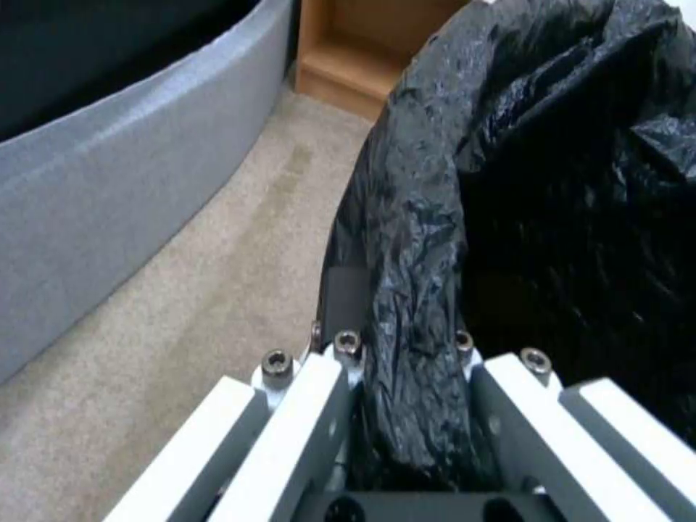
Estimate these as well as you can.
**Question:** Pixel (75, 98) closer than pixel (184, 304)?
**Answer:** Yes.

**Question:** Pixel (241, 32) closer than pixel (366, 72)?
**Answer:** Yes.

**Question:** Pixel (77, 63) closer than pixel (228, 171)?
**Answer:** Yes.

